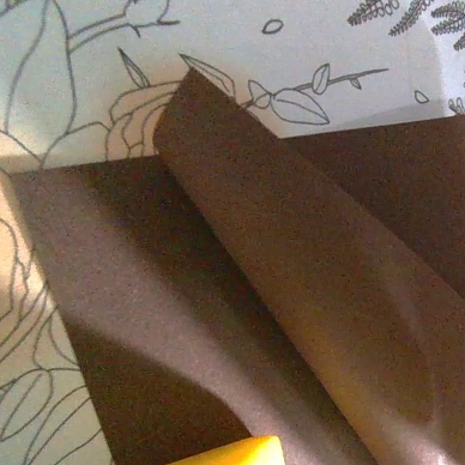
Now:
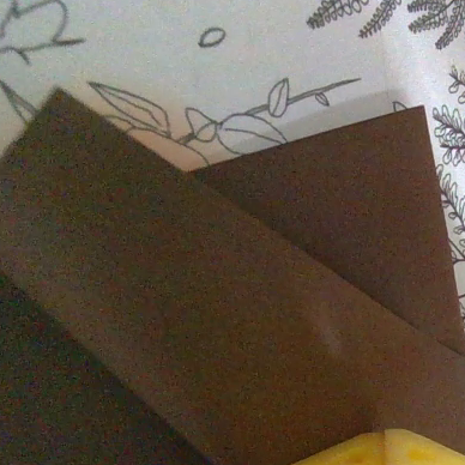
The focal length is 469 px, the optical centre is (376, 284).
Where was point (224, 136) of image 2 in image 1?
[276, 105]
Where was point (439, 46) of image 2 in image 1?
[457, 47]
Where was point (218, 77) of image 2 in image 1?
[275, 58]
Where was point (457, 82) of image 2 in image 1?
out of view
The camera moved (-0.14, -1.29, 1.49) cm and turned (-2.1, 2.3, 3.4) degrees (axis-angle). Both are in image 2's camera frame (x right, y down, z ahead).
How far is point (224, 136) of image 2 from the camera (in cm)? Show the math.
Same point in image 1: (276, 105)
Lens distortion: small
Corrected for the turn = (276, 105) rotated by (2.1, -2.3, -3.4) degrees = (243, 90)
Disparity in y = 90 − 136 = -46 px
Pixels from centre = 90 − 284 = -194 px
Depth = (focal length × move down − pixels from centre × move ahead) / disparity = (469 × (-1.29) − (-194) × 1.49) / (-46) = (-605.01 − (-289.06)) / (-46) = -315.95 / (-46) = 6.9 cm
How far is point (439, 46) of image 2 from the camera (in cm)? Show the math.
Same point in image 1: (457, 47)
Lens distortion: small
Corrected for the turn = (457, 47) rotated by (2.1, -2.3, -3.4) degrees = (424, 22)
Disparity in y = 22 − 46 = -24 px
Pixels from centre = 22 − 284 = -262 px
Depth = (focal length × move down − pixels from centre × move ahead) / disparity = (469 × (-1.29) − (-262) × 1.49) / (-24) = (-605.01 − (-390.38)) / (-24) = -214.63 / (-24) = 8.9 cm
